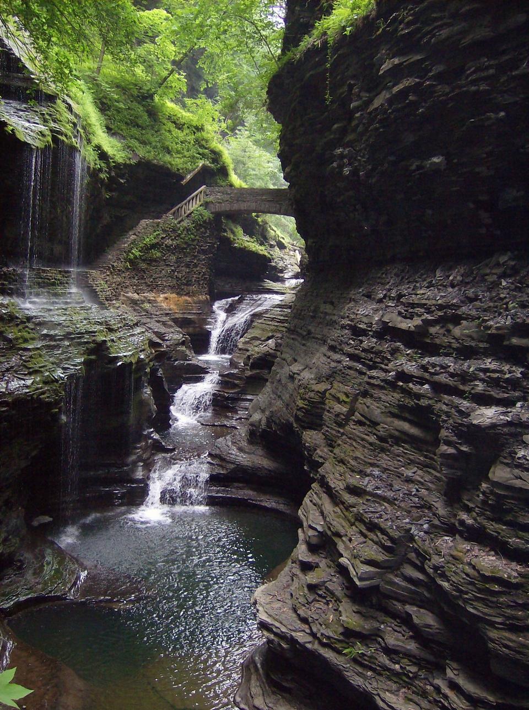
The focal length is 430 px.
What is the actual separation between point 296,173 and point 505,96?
5.85 metres

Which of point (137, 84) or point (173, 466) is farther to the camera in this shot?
point (137, 84)

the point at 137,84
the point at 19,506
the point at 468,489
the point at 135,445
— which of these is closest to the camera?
the point at 468,489

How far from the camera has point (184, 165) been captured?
23.5 meters

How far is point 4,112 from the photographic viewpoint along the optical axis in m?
11.0

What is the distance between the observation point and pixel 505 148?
5.67 m

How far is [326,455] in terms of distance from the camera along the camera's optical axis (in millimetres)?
7621

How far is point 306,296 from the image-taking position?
12117mm

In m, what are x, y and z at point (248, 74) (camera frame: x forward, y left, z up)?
(22.58, 0.83, 14.75)

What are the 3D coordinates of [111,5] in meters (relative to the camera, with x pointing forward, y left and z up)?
(9.80, 3.51, 7.99)

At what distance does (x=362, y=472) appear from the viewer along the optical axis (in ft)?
20.6

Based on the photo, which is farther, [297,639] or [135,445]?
[135,445]

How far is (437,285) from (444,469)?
3125mm

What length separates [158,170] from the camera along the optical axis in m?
22.5

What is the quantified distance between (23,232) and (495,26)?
38.5 ft

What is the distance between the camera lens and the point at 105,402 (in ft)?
34.2

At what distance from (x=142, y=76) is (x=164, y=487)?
22.2 m

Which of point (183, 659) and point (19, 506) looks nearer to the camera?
point (183, 659)

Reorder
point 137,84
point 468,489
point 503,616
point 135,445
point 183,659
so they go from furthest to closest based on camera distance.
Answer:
point 137,84 > point 135,445 > point 183,659 > point 468,489 > point 503,616

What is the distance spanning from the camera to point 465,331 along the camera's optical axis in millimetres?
5715

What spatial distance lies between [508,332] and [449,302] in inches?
51.3

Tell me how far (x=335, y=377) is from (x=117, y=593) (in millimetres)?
5547

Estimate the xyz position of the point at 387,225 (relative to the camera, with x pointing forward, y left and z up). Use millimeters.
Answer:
(8227, -2363, 2489)
